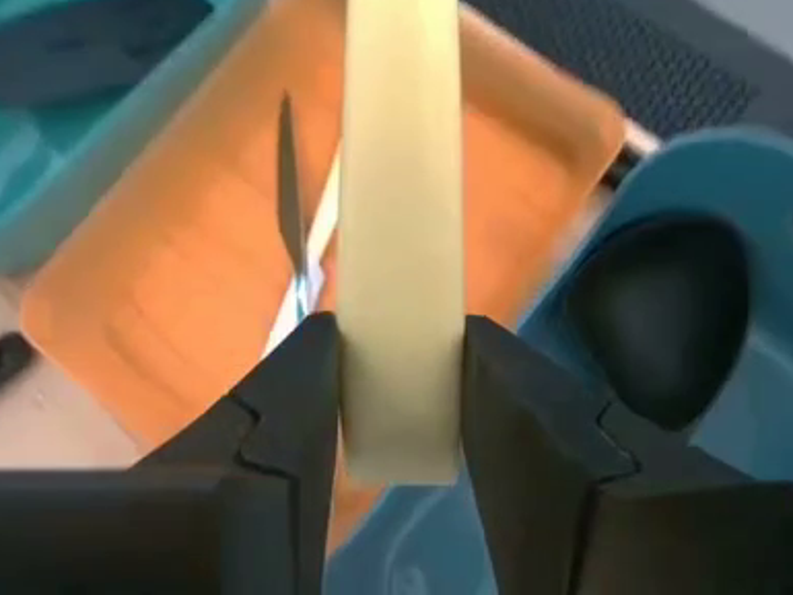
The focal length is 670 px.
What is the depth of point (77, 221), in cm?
36.3
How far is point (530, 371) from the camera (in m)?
0.08
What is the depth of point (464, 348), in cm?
9.8
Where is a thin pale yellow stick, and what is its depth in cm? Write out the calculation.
Pixel: (400, 196)
Endpoints: (342, 168), (460, 168)
Size in the image = 460 - 342 = 118 px
Real size ≈ 1.8 cm
Distance = focal length × real size / size in the image = 670 × 1.8 / 118 = 10.2 cm
